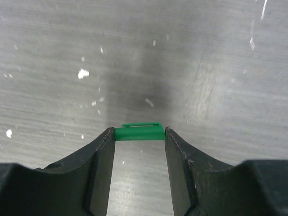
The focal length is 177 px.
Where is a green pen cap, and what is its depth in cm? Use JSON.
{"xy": [138, 133], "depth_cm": 13.1}
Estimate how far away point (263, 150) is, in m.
0.167
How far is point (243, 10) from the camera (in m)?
0.132
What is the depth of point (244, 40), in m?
0.139
